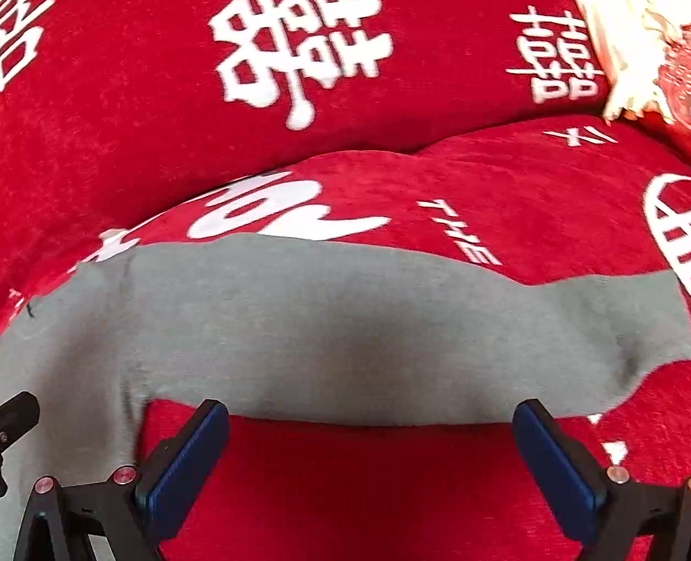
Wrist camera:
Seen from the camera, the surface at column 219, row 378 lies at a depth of 176 mm.
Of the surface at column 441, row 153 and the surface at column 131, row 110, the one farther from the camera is the surface at column 441, row 153.
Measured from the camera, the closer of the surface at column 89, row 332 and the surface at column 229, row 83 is the surface at column 89, row 332.
